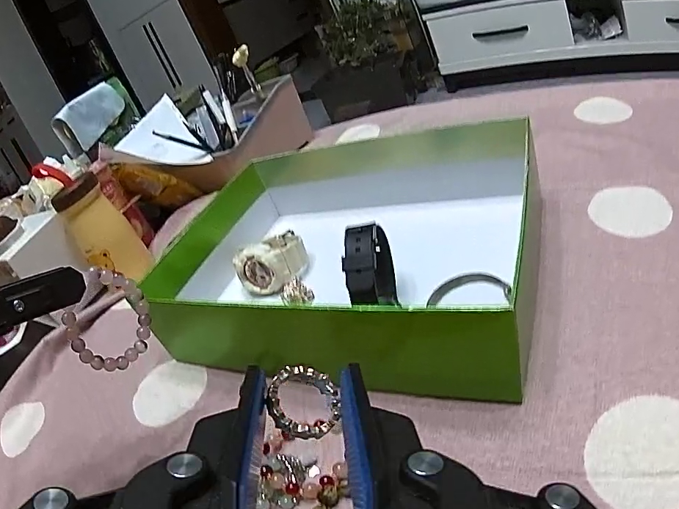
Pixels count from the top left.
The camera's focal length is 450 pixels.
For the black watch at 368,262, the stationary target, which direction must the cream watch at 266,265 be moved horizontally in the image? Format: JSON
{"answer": "right"}

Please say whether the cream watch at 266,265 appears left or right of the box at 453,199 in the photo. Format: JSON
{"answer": "left"}

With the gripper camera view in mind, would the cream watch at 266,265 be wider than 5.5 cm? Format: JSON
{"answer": false}

